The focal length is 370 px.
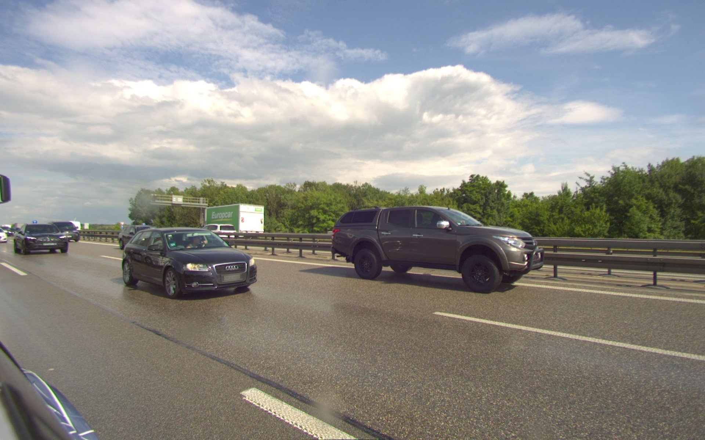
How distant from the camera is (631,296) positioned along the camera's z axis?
6.97 metres

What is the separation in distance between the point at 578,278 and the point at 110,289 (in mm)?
11432

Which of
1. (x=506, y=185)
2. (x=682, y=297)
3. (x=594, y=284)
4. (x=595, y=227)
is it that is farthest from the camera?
(x=506, y=185)

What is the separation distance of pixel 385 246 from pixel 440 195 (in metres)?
60.8

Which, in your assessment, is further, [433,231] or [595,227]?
[595,227]

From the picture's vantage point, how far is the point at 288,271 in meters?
11.2

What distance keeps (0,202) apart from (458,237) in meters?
11.5

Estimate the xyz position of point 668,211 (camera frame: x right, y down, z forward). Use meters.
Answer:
(36.23, -0.83, 41.35)

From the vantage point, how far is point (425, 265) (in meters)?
8.31

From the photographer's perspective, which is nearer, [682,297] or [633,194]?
[682,297]

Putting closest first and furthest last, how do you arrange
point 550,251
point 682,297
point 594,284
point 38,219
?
point 682,297 < point 594,284 < point 550,251 < point 38,219

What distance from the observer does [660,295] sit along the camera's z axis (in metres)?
6.91

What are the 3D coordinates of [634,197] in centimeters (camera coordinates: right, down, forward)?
(3544, -260, 4516)

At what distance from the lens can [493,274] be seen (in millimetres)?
8859

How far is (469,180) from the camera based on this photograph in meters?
62.6

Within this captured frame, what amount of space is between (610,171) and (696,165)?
58.6 ft

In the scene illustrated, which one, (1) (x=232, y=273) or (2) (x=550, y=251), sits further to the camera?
(2) (x=550, y=251)

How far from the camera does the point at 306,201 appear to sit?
211ft

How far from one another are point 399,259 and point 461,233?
165 cm

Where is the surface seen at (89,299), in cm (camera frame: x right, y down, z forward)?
(-512, 156, 730)

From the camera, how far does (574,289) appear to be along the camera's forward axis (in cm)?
778

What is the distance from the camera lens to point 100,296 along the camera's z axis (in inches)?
296

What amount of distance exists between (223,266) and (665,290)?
901 cm
